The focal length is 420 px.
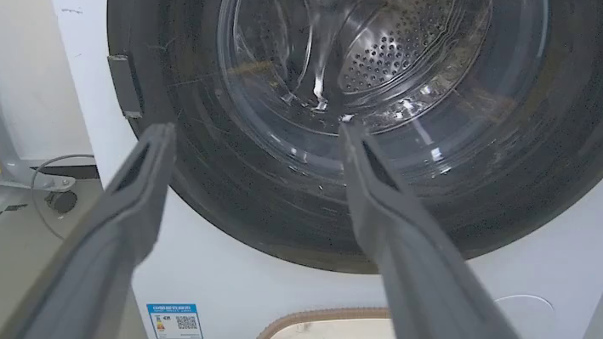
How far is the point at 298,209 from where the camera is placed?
0.461m

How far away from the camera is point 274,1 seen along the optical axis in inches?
15.51

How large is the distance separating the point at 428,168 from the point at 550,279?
0.771 feet

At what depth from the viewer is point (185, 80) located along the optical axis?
15.26 inches

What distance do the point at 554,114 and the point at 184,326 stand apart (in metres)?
0.521

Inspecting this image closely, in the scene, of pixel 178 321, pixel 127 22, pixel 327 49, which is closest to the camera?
pixel 127 22

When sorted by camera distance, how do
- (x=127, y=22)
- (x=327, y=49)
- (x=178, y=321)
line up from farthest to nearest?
(x=178, y=321) > (x=327, y=49) > (x=127, y=22)

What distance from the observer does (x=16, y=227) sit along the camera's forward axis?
37.17 inches

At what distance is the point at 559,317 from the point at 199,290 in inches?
18.73

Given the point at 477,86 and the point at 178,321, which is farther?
the point at 178,321

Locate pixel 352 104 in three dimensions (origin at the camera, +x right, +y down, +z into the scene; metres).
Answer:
(0.056, -0.074, 0.470)

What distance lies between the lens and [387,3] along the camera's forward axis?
410mm

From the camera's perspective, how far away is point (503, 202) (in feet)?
1.476

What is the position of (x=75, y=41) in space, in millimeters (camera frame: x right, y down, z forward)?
(-220, -123, 370)

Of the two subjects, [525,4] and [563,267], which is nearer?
[525,4]

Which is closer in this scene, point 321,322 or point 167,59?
point 167,59

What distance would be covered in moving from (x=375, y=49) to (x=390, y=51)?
0.054 feet

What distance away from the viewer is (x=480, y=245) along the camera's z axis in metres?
0.472

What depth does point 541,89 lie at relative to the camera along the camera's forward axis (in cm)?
40.0

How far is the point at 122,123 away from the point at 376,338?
405 mm

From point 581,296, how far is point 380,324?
0.264 meters

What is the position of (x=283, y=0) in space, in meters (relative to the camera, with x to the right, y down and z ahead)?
(-0.018, -0.169, 0.396)

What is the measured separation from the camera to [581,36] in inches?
14.39
